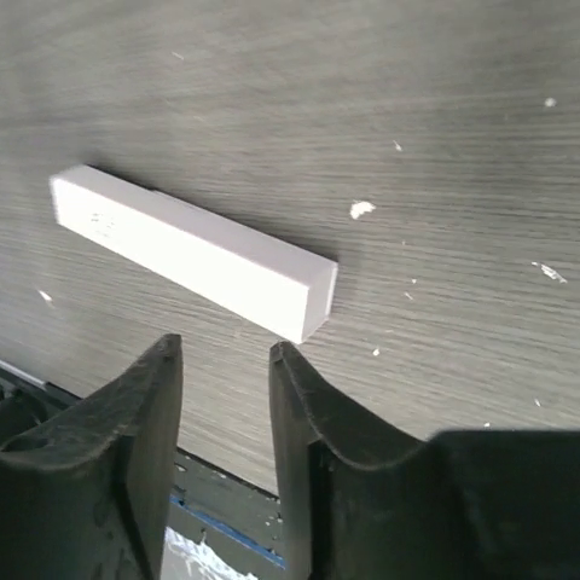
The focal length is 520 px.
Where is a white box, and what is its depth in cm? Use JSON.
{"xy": [248, 271], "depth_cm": 20.6}
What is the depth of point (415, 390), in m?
0.21
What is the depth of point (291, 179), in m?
0.20
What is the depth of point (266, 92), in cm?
19.2
